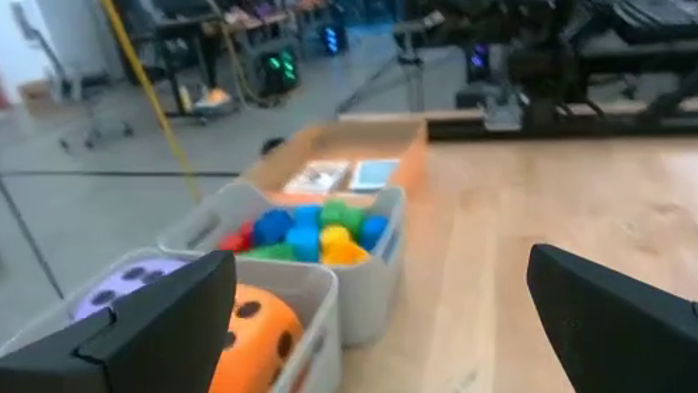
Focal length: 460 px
What is the distance between the camera and the surface at column 539, row 133? Answer in millimetres.
=> 697
Can you tell how far the surface at column 253, row 168 is from the camera? Answer in millimetres.
=> 559
distance from camera to the surface at column 640, row 176? Answer in millimetres.
=> 553
Measured from the camera, is the surface at column 37, row 256 farther than the surface at column 27, row 298? (Y/N)
=> Y.
How far into the scene is the surface at column 671, row 24, counting from the camera? Answer in millimetres.
=> 865
Straight-line distance, the surface at column 37, row 256 to the surface at column 253, row 168? Answer in millimetres.
=> 2355
Looking at this photo, what's the depth of the surface at column 144, row 274? Answer in millimetres.
=> 339
